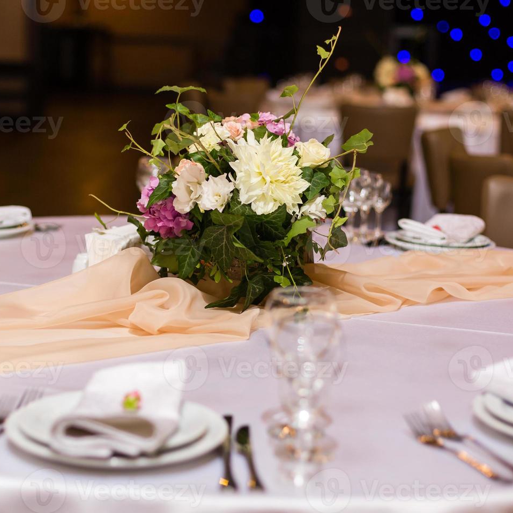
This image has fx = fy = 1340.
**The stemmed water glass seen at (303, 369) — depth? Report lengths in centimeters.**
158.7 cm

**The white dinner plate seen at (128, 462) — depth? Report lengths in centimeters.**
150.3 cm

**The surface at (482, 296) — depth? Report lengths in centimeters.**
229.9 cm

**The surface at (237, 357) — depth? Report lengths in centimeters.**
192.2 cm

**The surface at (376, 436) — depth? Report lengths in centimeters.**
164.1 cm

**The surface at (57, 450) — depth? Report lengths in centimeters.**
150.8 cm

